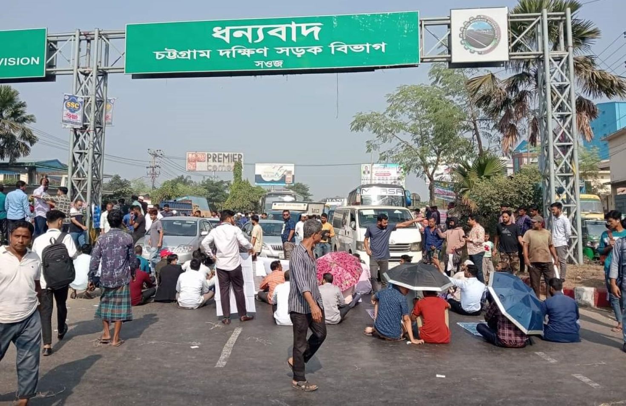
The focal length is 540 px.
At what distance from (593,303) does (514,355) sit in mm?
4906

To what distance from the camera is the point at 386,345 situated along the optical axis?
7.70 m

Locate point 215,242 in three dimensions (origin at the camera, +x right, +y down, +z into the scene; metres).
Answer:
(-1.61, 0.66, 8.95)

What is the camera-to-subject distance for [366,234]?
38.2ft

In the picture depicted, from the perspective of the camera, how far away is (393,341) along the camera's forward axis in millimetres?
7887

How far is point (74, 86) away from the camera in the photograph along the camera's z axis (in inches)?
678

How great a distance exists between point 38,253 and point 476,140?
25.0 m

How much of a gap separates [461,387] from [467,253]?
24.9ft

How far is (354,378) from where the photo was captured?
6113mm

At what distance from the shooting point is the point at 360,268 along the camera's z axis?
1077cm

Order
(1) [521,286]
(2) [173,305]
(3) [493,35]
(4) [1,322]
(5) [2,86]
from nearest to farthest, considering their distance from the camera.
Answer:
1. (4) [1,322]
2. (1) [521,286]
3. (2) [173,305]
4. (3) [493,35]
5. (5) [2,86]

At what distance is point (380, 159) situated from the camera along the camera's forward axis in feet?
101

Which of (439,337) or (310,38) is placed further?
(310,38)

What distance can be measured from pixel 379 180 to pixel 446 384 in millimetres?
68028

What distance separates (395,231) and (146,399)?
10.2 metres

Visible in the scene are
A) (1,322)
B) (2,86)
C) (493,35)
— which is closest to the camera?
(1,322)

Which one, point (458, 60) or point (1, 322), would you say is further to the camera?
point (458, 60)

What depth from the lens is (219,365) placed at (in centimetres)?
652

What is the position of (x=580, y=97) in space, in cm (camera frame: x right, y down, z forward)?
(930, -367, 1880)

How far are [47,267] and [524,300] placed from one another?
6.39 m

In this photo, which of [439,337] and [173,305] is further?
[173,305]

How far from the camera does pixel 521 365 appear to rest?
673 cm

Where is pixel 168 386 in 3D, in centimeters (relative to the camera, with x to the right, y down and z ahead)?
(-153, 195, 573)
